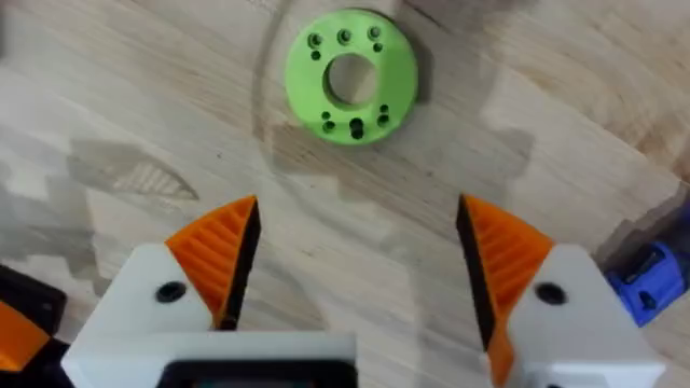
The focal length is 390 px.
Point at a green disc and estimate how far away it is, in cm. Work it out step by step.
Location: (350, 31)
Endpoints: (286, 77), (416, 77)
Span in pixels = 416 − 286 = 130 px
Real span ≈ 8.5 cm
Depth = focal length × real span ÷ span in pixels = 390 × 8.5 ÷ 130 = 25.5 cm
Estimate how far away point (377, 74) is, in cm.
25.5
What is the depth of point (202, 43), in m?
0.27
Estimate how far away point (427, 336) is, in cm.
37.9
